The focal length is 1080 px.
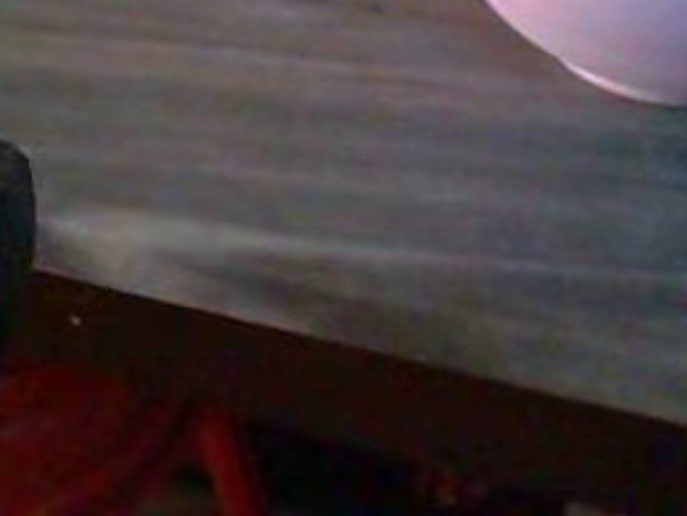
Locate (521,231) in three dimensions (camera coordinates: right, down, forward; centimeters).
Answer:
(3.7, -0.6, 22.9)

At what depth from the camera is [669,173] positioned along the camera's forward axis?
244 mm

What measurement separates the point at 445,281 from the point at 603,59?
6.6cm

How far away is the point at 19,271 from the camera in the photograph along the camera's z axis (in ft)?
0.322

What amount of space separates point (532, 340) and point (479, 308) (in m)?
0.012

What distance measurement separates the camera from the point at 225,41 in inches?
11.44

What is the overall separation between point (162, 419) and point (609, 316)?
43.5cm

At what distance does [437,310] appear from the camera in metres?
0.213

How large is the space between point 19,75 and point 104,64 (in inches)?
0.87

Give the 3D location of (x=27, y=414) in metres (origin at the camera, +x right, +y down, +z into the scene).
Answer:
(-0.159, 0.078, 0.546)

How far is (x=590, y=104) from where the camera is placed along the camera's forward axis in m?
0.266

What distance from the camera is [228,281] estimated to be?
22.6 centimetres

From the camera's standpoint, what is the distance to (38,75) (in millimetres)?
276

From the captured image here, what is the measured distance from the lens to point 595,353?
207mm

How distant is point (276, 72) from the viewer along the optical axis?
27.7cm

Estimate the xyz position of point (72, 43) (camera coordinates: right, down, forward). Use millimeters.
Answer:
(-75, -59, 290)

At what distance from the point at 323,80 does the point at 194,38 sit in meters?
0.042
